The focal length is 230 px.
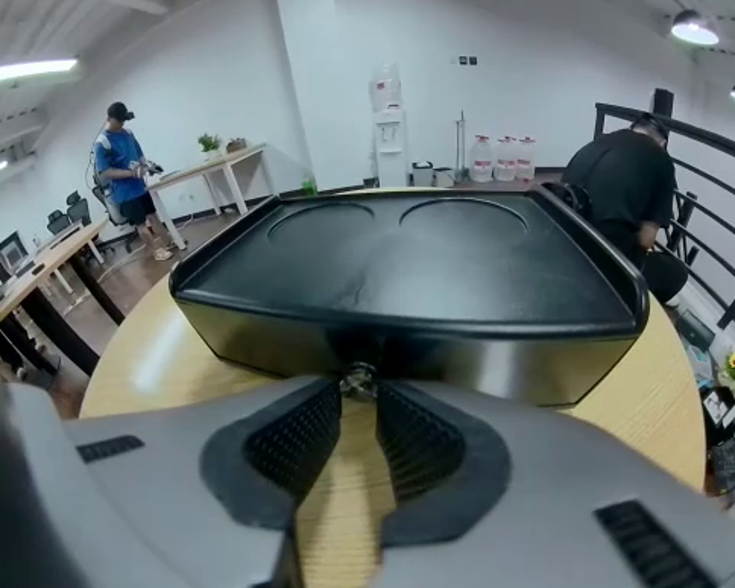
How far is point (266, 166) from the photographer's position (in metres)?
2.25

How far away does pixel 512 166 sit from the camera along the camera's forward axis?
2104 millimetres

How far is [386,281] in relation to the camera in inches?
4.01

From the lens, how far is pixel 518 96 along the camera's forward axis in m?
1.72

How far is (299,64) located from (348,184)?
1324 mm

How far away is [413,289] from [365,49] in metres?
2.70

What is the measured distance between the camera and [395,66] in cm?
148.9

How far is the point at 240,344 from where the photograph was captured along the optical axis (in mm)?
129

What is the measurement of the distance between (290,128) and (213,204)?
1400mm

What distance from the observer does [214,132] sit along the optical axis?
190.9 cm

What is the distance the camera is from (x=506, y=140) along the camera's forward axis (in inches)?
78.05

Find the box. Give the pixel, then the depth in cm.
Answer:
(401, 257), 11.0 cm

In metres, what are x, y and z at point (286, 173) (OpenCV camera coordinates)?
(-0.948, -1.386, 2.346)

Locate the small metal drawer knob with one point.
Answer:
(356, 380)

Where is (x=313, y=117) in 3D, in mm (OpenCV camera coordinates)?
(-522, -1718, 1820)

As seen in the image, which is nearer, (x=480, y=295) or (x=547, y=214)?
(x=480, y=295)

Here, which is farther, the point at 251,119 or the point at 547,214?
the point at 251,119

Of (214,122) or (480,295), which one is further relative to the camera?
(214,122)

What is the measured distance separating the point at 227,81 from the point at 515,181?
3406mm
